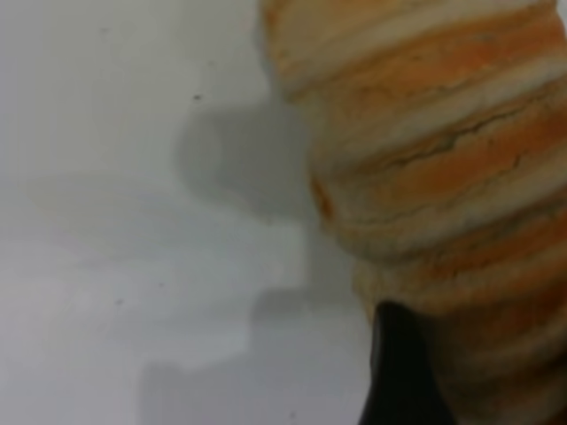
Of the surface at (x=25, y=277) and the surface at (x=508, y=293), the surface at (x=508, y=293) is higher.
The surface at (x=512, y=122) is 37 millimetres above the table.
